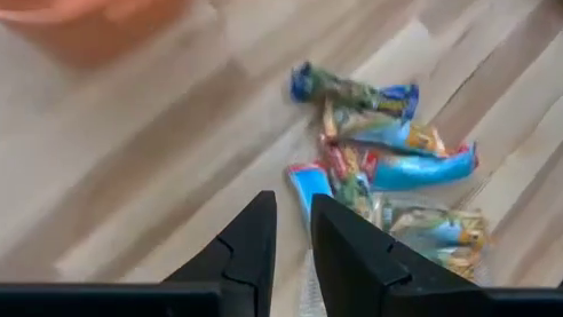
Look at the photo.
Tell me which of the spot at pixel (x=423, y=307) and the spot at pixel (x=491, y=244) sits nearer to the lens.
The spot at pixel (x=423, y=307).
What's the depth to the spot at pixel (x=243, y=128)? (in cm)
34.0 cm.
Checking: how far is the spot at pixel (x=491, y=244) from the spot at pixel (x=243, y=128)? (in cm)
27.7 cm.
